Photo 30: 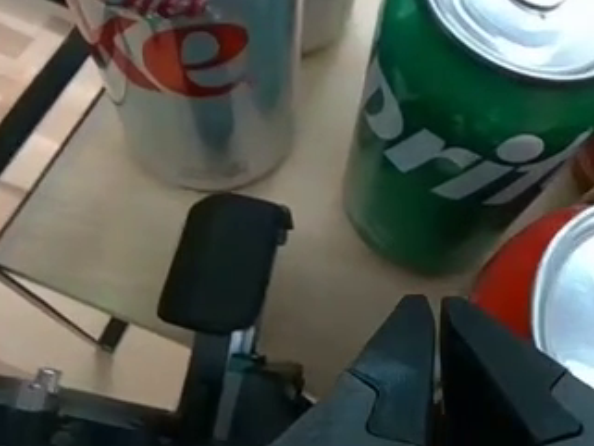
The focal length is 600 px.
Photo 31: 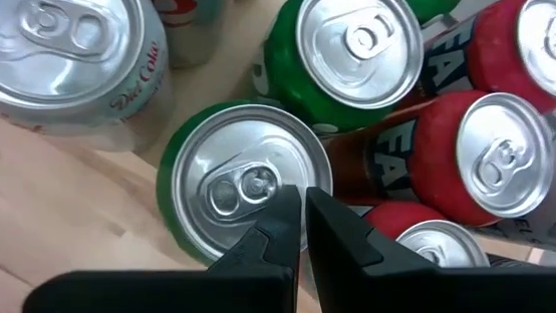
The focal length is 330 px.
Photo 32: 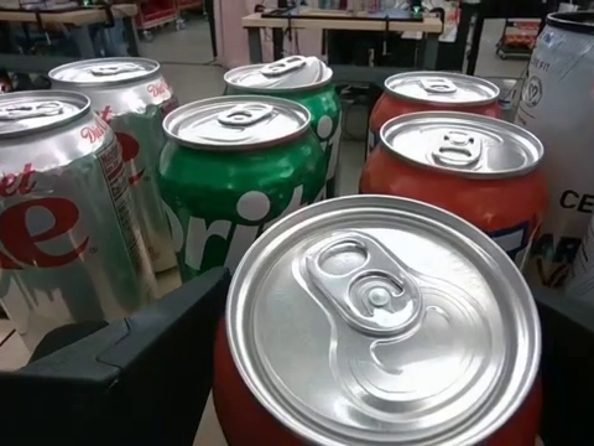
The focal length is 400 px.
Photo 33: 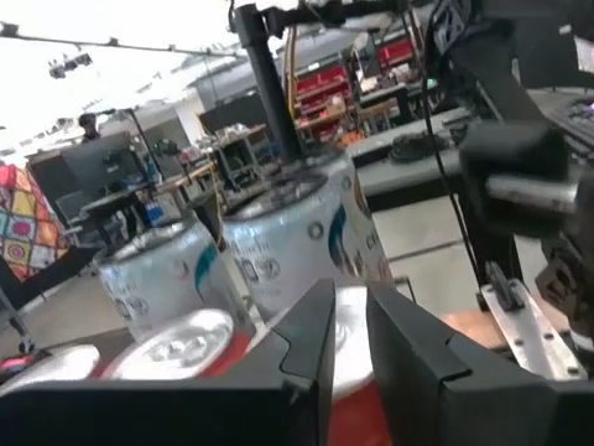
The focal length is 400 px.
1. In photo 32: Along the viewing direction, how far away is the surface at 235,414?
7.2 centimeters
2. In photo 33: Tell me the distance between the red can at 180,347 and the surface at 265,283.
4.2 centimeters
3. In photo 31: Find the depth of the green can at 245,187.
10.8 centimeters
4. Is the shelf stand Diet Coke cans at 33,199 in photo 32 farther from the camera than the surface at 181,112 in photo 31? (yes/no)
no
